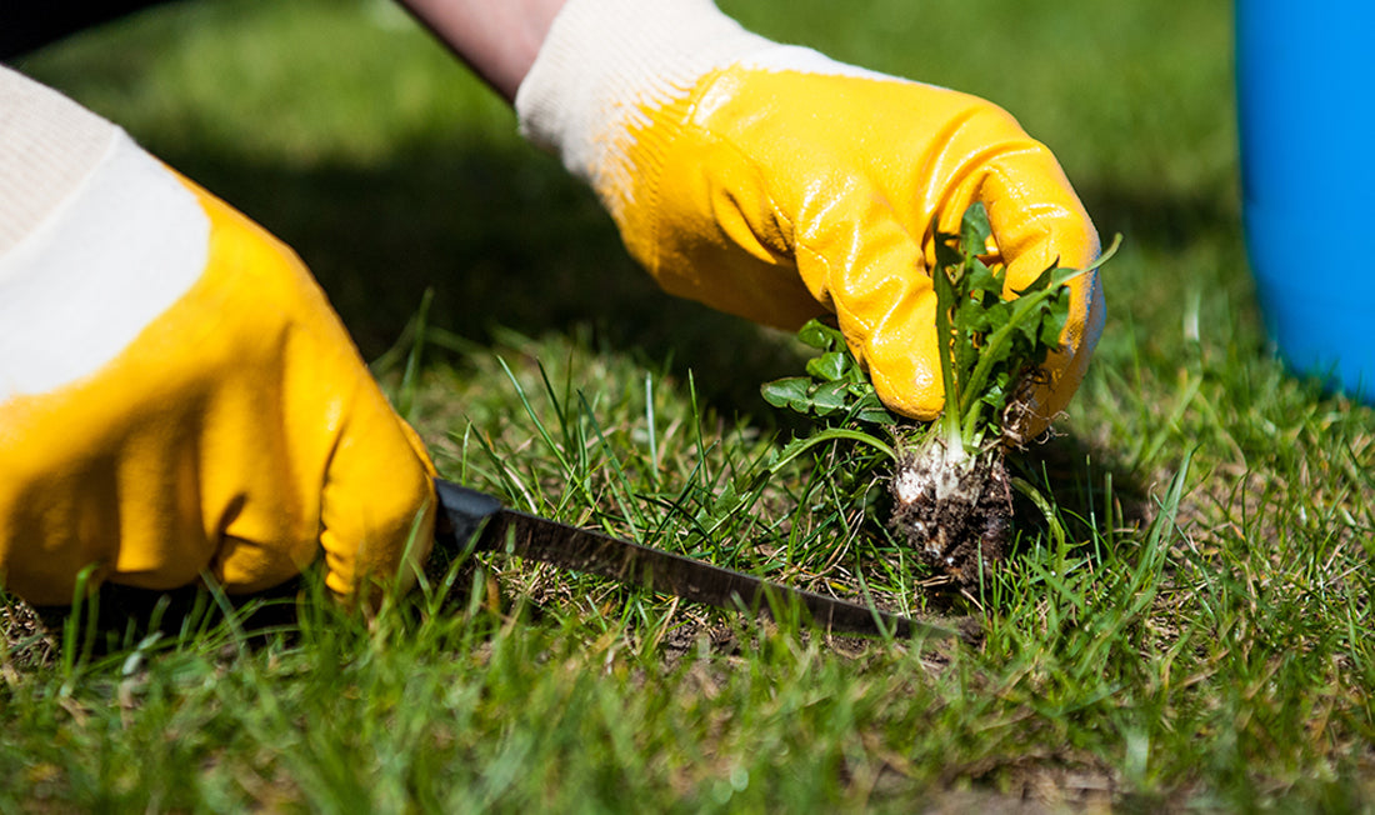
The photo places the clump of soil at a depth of 45.5cm.
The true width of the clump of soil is 3.4cm.
